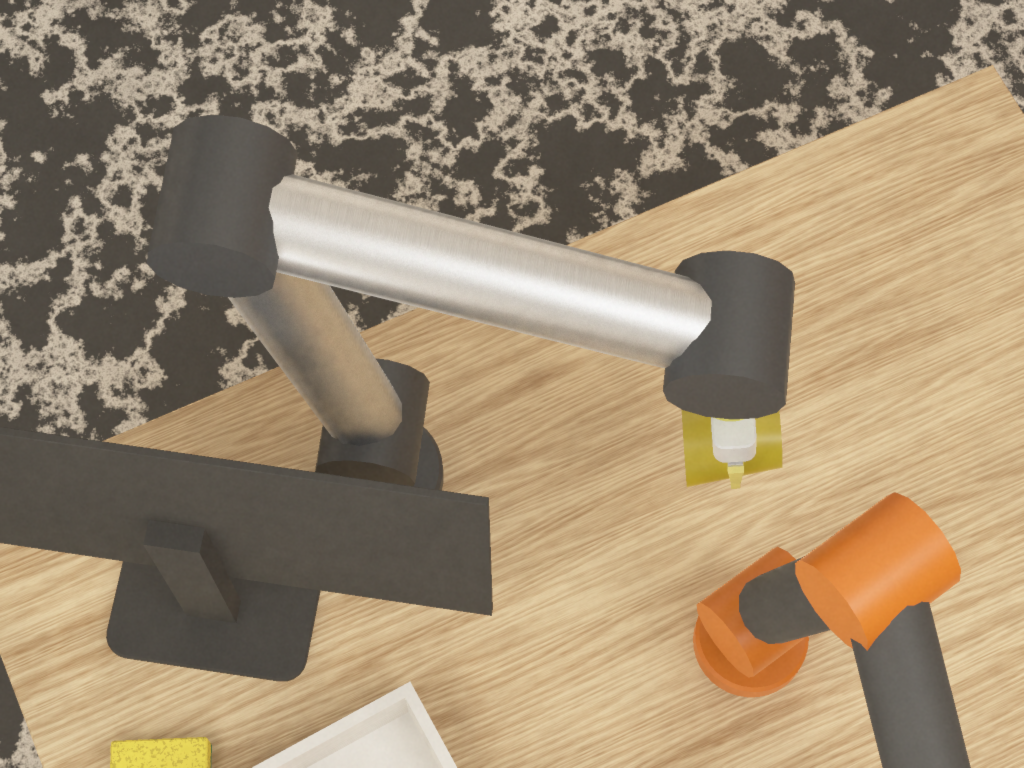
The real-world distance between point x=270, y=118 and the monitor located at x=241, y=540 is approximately 1.31 m.
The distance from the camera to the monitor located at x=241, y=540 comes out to 1.92 m.
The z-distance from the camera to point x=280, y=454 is 2.22 m.
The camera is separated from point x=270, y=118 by 3.10 m.
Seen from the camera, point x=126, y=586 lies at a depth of 2.15 m.
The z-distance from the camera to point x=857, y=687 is 2.12 m.
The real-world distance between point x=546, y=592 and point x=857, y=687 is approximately 0.35 m.
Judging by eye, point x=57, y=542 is 2.04 m from the camera.
